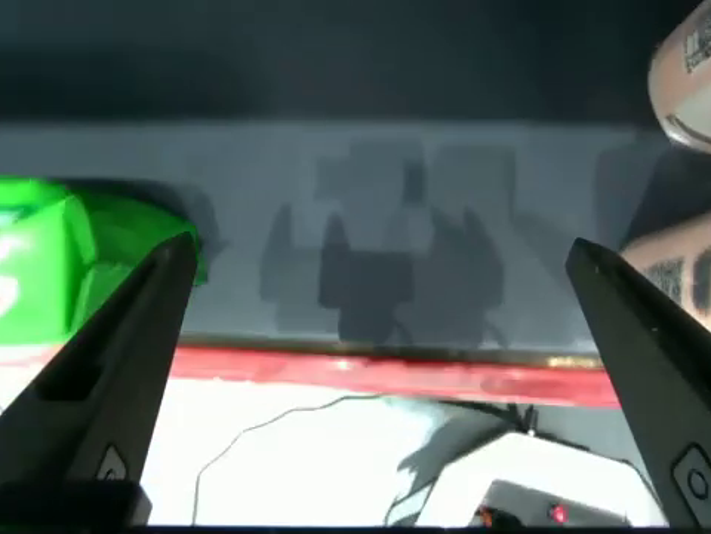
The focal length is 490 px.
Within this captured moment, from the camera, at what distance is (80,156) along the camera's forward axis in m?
0.30

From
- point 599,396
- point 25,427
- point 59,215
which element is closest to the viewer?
point 25,427

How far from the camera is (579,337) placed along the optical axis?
0.26 metres

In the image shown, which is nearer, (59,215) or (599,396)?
(59,215)

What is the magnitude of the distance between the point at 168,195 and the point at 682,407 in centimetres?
27.3

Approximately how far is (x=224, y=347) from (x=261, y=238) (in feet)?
0.21

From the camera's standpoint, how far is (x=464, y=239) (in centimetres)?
27.5

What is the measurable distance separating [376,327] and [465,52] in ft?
0.56

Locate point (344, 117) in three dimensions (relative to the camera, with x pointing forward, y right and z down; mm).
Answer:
(291, -7, -88)

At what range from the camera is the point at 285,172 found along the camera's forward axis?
28.7 cm

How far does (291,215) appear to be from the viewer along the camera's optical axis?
282mm

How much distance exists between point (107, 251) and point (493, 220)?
0.642ft

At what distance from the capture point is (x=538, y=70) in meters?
0.29

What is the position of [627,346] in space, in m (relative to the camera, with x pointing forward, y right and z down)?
(0.102, 0.056, 0.017)

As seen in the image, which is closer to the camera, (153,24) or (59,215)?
(59,215)

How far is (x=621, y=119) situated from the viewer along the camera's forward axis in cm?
28.2

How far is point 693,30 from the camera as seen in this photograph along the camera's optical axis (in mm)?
247

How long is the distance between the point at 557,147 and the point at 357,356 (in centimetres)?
16.4

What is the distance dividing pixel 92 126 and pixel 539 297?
0.28 metres

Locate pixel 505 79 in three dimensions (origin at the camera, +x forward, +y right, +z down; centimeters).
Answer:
(28.9, 8.8, -10.9)

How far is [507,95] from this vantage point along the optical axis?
28.7 cm

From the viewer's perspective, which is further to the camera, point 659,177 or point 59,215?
point 659,177

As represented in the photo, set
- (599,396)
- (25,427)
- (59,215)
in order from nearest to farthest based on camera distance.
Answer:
1. (25,427)
2. (59,215)
3. (599,396)
